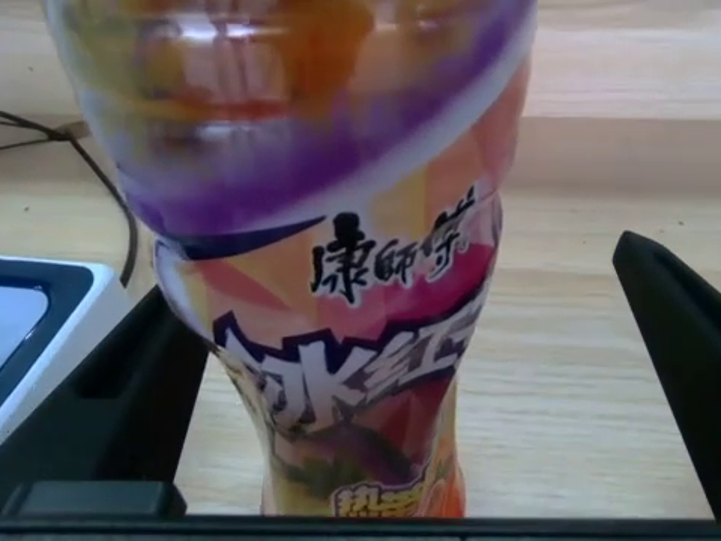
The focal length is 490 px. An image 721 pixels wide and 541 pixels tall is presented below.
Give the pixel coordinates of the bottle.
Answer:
(326, 256)

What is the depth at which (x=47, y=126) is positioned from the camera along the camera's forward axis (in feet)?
1.62

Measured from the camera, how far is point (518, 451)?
198mm

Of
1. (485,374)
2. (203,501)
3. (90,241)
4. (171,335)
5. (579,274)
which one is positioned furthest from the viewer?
(90,241)

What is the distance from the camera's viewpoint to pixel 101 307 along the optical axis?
0.18m

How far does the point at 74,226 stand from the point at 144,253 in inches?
2.80

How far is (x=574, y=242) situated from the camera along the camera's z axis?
0.30 meters

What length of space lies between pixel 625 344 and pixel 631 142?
0.741ft

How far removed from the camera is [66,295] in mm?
183

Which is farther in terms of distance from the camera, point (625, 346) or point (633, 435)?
point (625, 346)

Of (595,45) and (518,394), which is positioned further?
(595,45)

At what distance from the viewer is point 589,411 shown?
209mm

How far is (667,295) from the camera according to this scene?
3.75 inches

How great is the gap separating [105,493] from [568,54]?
0.44 m

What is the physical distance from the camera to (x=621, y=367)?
0.23 meters

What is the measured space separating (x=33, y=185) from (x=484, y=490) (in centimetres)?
40.9

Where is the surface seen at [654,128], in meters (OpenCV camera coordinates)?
(0.249, -0.121, 0.403)

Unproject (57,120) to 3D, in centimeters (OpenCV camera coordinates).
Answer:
(-30.0, -14.9, 50.8)
